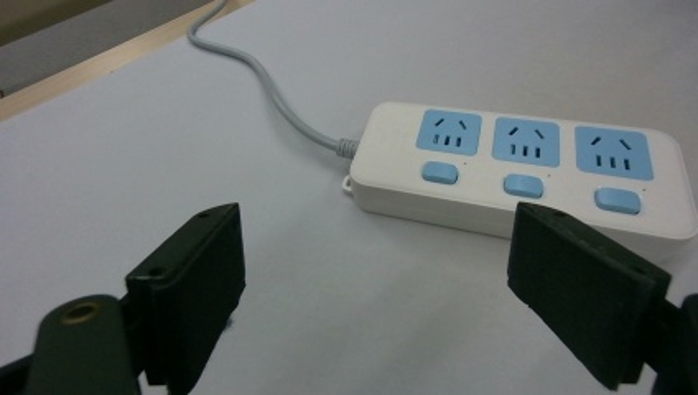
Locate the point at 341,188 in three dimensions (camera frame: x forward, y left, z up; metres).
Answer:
(0.236, 0.005, 0.006)

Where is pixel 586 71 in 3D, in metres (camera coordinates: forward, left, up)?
(0.270, -0.181, 0.096)

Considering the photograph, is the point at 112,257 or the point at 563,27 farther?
the point at 563,27

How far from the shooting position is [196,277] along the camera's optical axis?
73mm

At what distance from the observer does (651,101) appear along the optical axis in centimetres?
24.4

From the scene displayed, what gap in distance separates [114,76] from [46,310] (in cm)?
24.3

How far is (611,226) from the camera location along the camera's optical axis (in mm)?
166

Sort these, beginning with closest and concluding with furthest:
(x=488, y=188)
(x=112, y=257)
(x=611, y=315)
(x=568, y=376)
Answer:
(x=611, y=315)
(x=568, y=376)
(x=488, y=188)
(x=112, y=257)

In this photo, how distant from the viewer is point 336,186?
0.778 feet

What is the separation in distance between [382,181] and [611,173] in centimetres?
11.7

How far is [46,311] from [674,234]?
33.3 cm

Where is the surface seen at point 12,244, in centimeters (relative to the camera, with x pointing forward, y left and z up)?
(24.3, 23.0, -3.2)

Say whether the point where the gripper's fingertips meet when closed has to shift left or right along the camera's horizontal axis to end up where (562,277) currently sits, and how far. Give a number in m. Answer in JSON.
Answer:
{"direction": "right", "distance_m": 0.039}

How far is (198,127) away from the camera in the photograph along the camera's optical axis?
0.953ft

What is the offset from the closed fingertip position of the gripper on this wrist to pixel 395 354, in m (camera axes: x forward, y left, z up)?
(0.057, -0.013, -0.067)

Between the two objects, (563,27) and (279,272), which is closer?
(279,272)

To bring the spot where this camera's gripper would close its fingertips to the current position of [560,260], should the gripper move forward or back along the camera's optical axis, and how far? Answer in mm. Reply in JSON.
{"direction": "back", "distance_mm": 32}

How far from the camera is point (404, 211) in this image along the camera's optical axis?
208 mm

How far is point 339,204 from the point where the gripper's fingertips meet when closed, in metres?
0.12

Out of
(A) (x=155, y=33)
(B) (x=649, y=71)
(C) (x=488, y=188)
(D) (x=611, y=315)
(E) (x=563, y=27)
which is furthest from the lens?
(A) (x=155, y=33)

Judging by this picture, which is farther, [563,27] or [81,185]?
[563,27]

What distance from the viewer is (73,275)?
22.2cm

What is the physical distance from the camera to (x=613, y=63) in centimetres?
27.2

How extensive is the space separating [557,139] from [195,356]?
206 millimetres

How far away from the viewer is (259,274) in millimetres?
207

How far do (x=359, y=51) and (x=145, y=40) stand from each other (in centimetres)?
27.6

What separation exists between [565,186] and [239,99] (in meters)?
0.25
